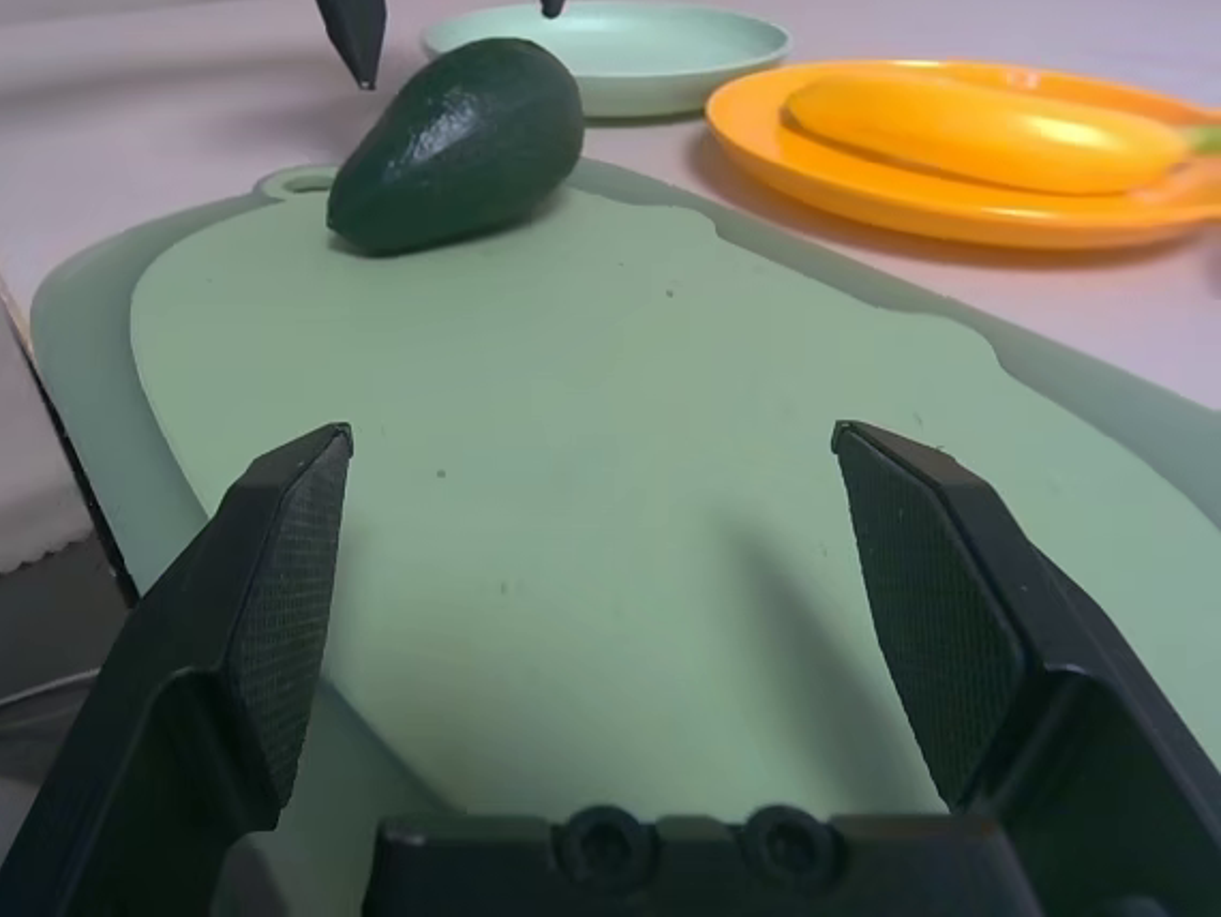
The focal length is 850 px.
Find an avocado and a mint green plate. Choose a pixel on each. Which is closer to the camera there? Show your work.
Avocado: at (476, 140), depth ≈ 26.5 cm
Mint green plate: at (632, 43), depth ≈ 48.0 cm
Compare the depths: 26.5 < 48.0
Answer: avocado
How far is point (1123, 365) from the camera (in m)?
0.222
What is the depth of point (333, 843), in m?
0.122
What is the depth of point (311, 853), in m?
0.121
